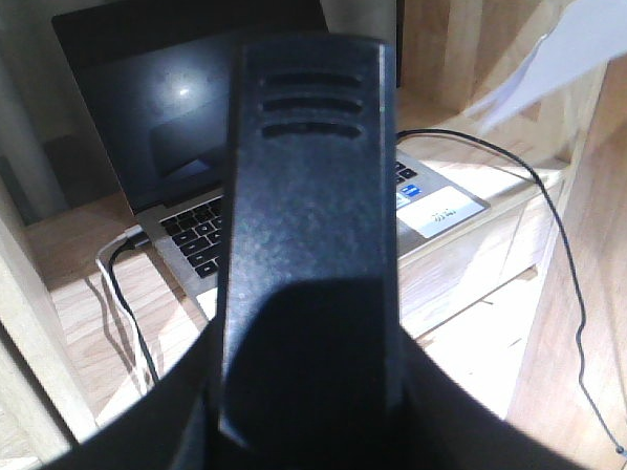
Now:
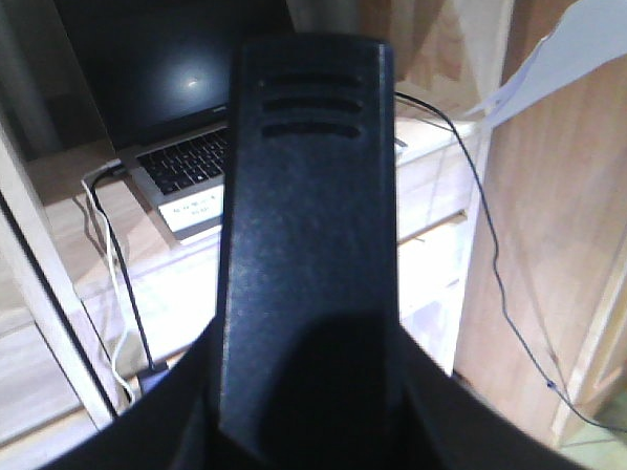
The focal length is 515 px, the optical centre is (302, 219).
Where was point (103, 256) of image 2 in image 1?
[130, 368]
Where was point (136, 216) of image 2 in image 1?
[167, 306]
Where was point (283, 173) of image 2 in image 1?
moved
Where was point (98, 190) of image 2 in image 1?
[115, 267]
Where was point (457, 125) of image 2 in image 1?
[540, 173]
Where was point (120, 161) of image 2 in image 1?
[140, 228]
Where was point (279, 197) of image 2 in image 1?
moved
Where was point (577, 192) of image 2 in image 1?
out of view
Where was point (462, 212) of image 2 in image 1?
[533, 267]
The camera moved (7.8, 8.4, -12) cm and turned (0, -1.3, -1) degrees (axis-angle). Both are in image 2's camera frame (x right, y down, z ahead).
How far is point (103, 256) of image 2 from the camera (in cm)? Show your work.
Same point in image 1: (130, 368)
Lens distortion: small
Corrected for the turn = (130, 368) rotated by (0, 1.3, 1) degrees = (140, 364)
Shift in y = 364 - 256 = 108 px
Pixels from centre = 364 - 219 = 145 px
Depth = (focal length * move down - pixels from centre * move ahead) / shift = (515 * 8.4 - 145 * (-12)) / 108 = (4326 - (-1740)) / 108 = 6066 / 108 = 56.2 cm
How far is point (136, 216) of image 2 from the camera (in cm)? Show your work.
Same point in image 1: (167, 306)
Lens distortion: small
Corrected for the turn = (167, 306) rotated by (0, 1.3, 1) degrees = (178, 303)
Shift in y = 303 - 216 = 87 px
Pixels from centre = 303 - 219 = 84 px
Depth = (focal length * move down - pixels from centre * move ahead) / shift = (515 * 8.4 - 84 * (-12)) / 87 = (4326 - (-1008)) / 87 = 5334 / 87 = 61.3 cm
